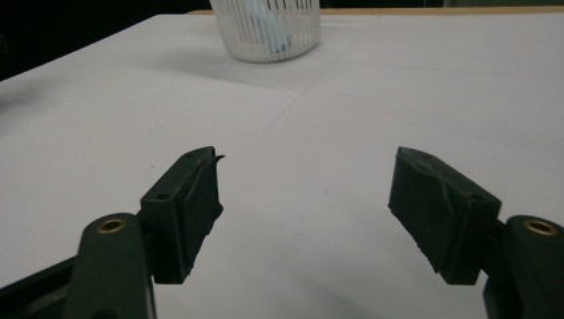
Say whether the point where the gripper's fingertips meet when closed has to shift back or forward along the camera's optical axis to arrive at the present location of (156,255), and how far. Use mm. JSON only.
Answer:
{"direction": "back", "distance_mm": 40}

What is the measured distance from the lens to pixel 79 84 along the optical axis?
0.394 m

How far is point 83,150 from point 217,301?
208 mm

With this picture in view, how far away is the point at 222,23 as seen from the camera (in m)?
0.333

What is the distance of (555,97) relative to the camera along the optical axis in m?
0.202

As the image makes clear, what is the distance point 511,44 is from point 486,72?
0.064m

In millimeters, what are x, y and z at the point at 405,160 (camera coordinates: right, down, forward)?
(38, 0, 89)

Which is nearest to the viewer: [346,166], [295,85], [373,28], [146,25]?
[346,166]

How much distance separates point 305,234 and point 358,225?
0.029 m

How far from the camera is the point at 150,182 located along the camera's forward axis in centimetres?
21.1

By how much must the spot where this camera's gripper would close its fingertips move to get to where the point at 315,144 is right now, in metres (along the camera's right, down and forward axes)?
(0.016, -0.018, 0.099)

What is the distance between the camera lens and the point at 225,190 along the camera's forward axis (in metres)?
0.192

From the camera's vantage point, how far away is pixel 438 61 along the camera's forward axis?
0.898ft

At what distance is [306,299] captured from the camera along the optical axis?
0.131 m

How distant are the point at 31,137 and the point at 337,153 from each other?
314 mm

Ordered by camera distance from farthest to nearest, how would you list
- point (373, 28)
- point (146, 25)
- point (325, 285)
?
point (146, 25), point (373, 28), point (325, 285)

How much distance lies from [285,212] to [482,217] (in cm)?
11.4

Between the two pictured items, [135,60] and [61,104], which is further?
[135,60]

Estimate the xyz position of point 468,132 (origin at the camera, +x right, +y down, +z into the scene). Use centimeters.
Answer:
(12.6, -1.8, 19.3)

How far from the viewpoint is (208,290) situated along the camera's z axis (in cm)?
14.2

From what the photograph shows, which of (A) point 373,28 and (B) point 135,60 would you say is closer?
(A) point 373,28

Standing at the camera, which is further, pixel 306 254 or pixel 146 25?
pixel 146 25

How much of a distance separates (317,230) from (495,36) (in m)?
0.291

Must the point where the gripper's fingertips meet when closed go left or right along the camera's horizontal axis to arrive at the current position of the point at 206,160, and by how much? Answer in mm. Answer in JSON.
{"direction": "left", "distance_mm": 32}

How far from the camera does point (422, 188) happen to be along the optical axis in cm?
8.1

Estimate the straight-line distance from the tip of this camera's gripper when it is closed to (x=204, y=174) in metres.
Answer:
0.042

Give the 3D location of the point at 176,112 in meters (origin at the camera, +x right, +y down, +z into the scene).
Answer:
(-0.104, -0.046, 0.286)
